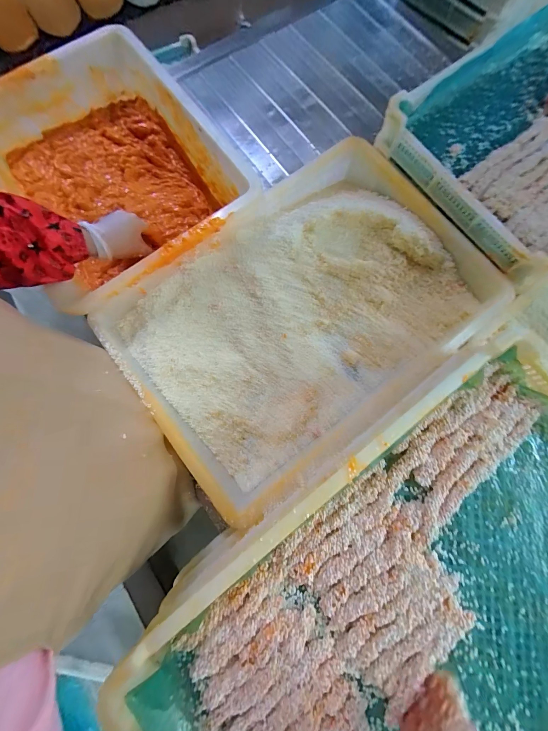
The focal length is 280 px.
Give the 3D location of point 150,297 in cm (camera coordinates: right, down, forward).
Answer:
(-21.1, -11.6, 47.5)

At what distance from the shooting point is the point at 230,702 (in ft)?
0.923

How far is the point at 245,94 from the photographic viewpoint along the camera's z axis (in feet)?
2.296

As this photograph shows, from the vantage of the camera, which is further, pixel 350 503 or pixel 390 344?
pixel 390 344

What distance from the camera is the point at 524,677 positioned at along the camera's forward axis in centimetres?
29.9

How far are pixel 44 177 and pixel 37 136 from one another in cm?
11.8

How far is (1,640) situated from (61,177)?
0.735 meters

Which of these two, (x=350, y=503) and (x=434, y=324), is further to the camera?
(x=434, y=324)

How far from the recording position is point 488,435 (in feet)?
1.108

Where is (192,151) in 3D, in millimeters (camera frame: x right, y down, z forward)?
(-172, -450, 582)

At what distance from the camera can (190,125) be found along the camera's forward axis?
0.521 m

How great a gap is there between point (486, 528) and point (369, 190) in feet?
1.910

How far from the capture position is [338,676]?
290mm

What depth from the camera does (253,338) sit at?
0.530 metres

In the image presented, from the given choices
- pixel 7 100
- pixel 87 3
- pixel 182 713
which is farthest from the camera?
pixel 87 3

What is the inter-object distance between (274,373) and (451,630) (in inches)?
15.96

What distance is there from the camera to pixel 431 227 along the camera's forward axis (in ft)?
1.683

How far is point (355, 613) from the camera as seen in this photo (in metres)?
0.294

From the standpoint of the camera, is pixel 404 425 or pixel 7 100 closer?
pixel 404 425

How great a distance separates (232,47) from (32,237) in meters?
0.823

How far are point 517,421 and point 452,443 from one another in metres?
0.088

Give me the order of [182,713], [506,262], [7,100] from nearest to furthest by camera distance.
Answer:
[182,713], [506,262], [7,100]

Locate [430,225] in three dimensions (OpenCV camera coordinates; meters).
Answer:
(0.290, -0.258, 0.512)
